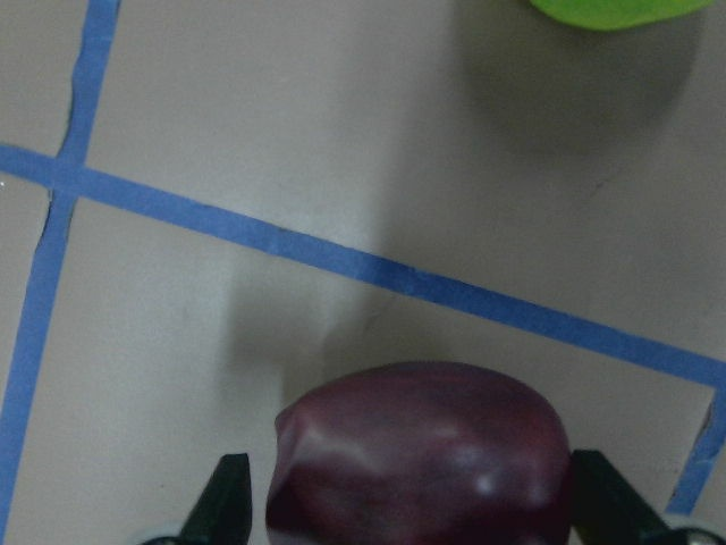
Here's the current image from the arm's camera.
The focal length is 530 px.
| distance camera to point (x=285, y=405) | 18.5 cm. |
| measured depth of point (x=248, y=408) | 18.5 cm. |
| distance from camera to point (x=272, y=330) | 18.1 cm. |
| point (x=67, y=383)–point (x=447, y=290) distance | 13.5 cm. |
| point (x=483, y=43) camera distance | 16.7 cm. |
